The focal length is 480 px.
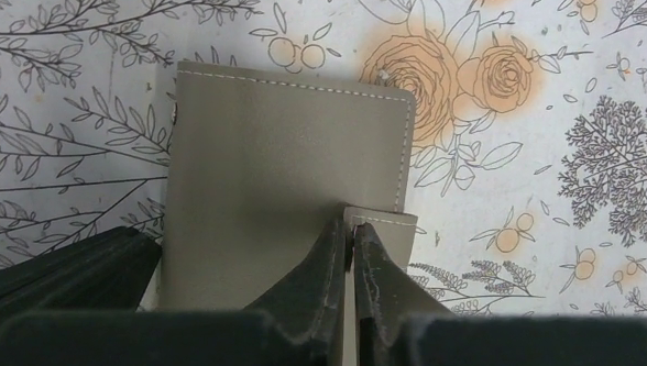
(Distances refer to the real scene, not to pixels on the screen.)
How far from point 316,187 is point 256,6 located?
0.200 feet

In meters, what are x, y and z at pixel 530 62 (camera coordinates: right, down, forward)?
(0.083, -0.048, 0.184)

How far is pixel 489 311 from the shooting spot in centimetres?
20.0

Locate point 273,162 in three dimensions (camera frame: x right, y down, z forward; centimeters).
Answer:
(-1.5, -0.7, 15.0)

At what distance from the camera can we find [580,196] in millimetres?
203

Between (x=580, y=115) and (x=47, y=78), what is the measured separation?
196 mm

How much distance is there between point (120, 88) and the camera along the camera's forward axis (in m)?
0.15

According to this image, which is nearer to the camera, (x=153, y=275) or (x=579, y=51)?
(x=153, y=275)

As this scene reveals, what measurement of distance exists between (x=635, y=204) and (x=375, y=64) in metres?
0.15

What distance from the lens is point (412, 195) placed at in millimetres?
179

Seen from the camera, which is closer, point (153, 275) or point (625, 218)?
point (153, 275)

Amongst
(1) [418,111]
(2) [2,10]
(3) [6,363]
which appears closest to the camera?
(3) [6,363]

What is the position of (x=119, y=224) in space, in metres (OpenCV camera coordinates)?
(-0.064, 0.013, 0.153)

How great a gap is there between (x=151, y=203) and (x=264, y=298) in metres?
0.08

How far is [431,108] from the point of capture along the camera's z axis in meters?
0.17

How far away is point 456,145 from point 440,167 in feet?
0.03

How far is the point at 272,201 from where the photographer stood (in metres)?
0.15

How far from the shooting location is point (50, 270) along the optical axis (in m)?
0.12

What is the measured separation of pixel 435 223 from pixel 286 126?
0.07 m

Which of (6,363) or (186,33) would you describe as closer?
(6,363)

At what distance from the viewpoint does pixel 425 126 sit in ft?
0.58

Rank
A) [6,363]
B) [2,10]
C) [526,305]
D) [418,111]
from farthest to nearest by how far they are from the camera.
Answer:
[526,305]
[418,111]
[2,10]
[6,363]

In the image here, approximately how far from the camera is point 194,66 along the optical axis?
147 millimetres
